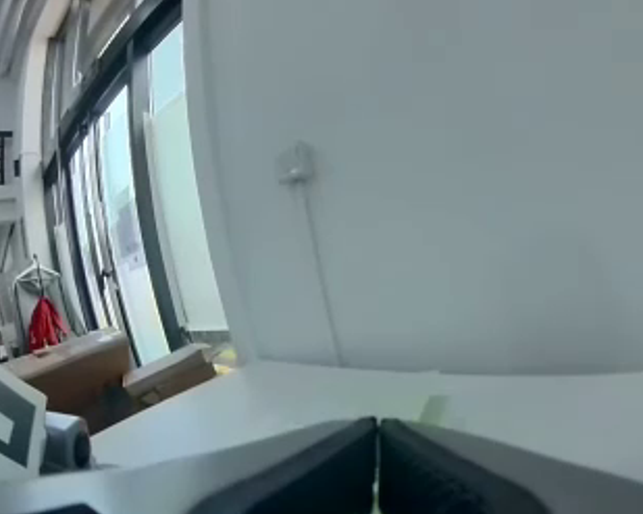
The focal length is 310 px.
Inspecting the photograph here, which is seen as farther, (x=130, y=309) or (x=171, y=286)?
(x=130, y=309)

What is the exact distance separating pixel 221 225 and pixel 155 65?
1.571 meters

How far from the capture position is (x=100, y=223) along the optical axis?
2273mm

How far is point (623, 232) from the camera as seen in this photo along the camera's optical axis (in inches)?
14.83

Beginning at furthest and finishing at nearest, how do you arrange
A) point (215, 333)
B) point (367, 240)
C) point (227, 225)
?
point (215, 333), point (227, 225), point (367, 240)

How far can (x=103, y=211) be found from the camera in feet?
7.396

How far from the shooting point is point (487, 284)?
0.527 metres

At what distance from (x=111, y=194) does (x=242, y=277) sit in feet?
6.178

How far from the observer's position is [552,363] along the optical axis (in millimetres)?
464

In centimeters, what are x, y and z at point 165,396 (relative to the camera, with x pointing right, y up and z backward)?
(-47.3, -40.4, -86.6)

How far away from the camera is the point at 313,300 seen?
0.777m

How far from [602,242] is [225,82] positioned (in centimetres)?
101.7

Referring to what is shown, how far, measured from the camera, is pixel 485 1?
45.3 cm

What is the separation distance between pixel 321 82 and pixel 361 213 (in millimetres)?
326

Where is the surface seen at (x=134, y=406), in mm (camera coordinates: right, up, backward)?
(-578, -439, -854)

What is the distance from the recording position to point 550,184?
44.3cm

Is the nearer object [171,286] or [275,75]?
[275,75]

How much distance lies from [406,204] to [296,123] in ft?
1.136

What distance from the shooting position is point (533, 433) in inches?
12.09

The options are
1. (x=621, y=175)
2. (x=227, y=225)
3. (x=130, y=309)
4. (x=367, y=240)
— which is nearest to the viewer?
(x=621, y=175)

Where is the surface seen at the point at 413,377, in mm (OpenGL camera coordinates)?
(176, -241, -576)

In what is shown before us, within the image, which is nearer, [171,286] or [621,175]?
[621,175]

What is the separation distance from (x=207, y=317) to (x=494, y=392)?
1.516 metres
